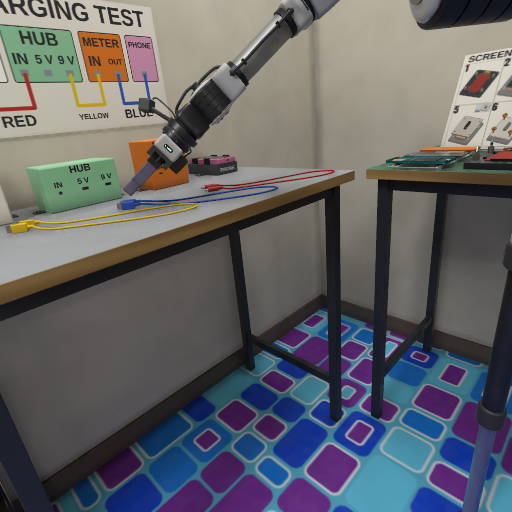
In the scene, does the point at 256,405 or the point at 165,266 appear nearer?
the point at 165,266

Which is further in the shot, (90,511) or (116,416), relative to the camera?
(116,416)

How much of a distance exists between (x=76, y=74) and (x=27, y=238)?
1.723ft

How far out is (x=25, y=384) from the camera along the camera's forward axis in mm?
939

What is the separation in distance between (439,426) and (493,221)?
0.723 metres

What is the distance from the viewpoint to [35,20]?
2.632 feet

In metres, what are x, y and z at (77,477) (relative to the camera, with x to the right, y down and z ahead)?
(-0.550, 0.682, 1.086)

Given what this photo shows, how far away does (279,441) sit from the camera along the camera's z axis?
1.164 m

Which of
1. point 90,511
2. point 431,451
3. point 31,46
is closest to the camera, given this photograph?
point 31,46

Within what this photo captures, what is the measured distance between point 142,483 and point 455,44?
1.703m

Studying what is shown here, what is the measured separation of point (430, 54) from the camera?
3.953 ft

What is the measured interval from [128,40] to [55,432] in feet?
3.681

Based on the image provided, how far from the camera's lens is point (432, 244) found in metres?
1.340

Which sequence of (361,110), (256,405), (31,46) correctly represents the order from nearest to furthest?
(31,46), (256,405), (361,110)

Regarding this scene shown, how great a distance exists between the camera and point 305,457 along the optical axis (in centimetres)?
110.1

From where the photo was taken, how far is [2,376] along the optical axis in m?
0.896

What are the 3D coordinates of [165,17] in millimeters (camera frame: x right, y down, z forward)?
(-261, -687, 1016)

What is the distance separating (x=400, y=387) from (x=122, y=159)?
125.2cm

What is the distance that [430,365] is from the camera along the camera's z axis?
1430 mm

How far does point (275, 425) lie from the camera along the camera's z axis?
4.022 feet

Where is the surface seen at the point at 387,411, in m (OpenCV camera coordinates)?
(0.461, 0.545, 1.236)

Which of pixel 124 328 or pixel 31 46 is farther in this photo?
pixel 124 328

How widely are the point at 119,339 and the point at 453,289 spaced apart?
1262 mm
